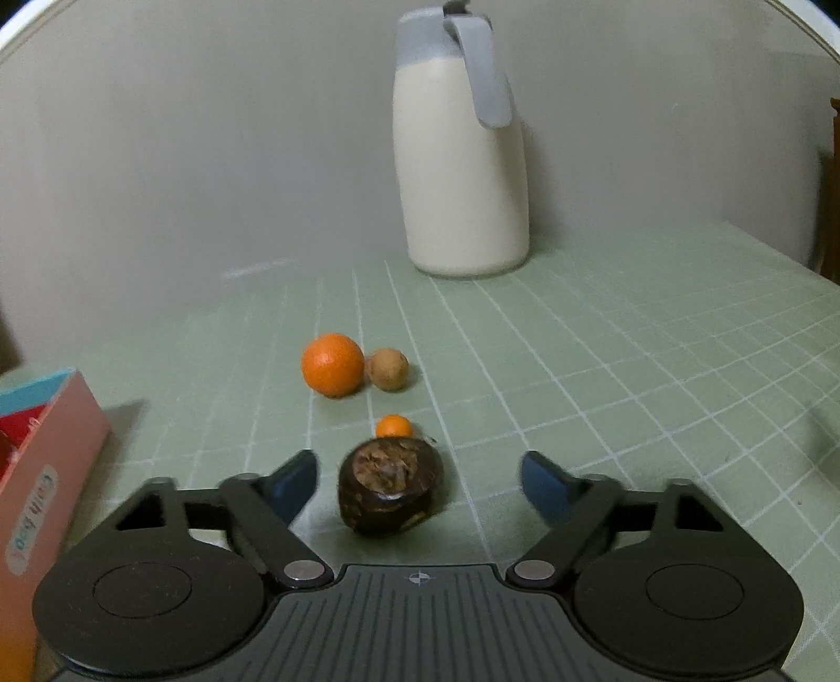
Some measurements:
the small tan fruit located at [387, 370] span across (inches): 1.0
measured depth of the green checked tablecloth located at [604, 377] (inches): 9.0
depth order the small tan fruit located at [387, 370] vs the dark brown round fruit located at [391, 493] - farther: small tan fruit
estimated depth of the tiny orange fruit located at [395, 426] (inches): 7.6
